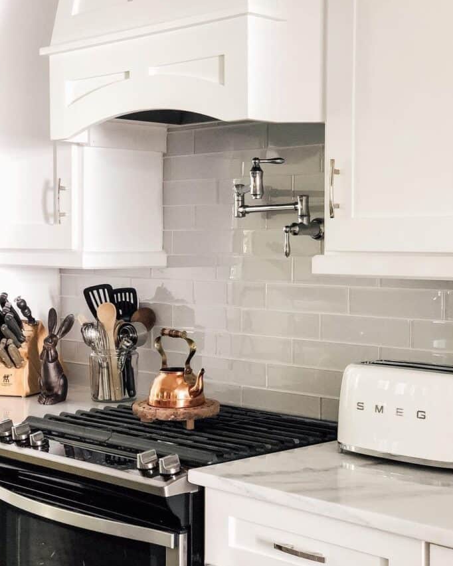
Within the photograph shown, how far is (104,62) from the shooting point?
250 cm

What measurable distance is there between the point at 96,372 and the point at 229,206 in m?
0.70

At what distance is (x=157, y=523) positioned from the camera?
6.71 ft

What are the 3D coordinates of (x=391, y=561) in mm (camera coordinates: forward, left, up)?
(1699, -310, -523)

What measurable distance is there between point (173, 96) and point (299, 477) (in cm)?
99

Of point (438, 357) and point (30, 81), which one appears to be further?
point (30, 81)

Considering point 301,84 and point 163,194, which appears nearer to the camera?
point 301,84

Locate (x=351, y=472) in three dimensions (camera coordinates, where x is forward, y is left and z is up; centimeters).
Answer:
(202, -28, -42)

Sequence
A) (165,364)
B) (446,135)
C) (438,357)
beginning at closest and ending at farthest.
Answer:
(446,135), (438,357), (165,364)

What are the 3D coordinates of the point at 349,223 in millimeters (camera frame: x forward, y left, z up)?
(2091, -283, 137)

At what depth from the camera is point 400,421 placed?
6.60 ft

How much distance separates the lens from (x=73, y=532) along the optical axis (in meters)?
2.27

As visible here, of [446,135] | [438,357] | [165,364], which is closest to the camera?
[446,135]

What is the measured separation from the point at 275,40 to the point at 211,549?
119cm

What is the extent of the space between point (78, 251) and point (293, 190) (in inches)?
28.3

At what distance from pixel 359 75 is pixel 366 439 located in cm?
83

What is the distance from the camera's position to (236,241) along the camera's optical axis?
2.79m

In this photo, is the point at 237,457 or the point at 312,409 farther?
the point at 312,409

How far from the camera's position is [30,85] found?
3.02 m

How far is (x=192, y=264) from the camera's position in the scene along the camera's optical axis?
2.94 meters

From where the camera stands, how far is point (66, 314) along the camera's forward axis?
11.2ft

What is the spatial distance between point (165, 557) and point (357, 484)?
0.47 meters

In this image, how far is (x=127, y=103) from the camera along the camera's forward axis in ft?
8.00
